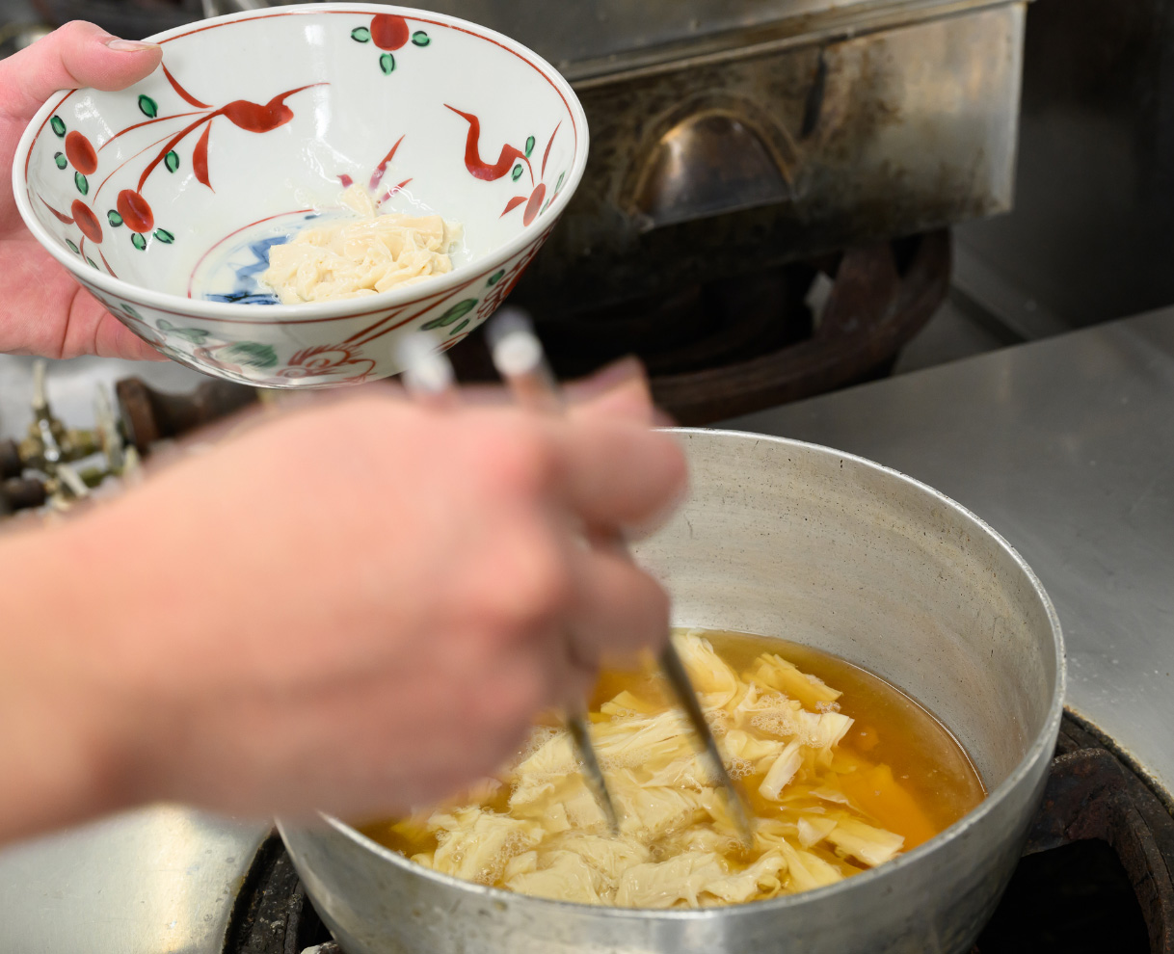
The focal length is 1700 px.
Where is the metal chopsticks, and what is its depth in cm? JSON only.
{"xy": [544, 395], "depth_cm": 43.6}
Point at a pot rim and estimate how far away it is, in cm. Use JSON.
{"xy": [857, 879], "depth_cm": 44.1}
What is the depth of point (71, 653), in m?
0.396
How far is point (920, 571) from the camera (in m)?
0.595
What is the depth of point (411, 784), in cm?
42.2
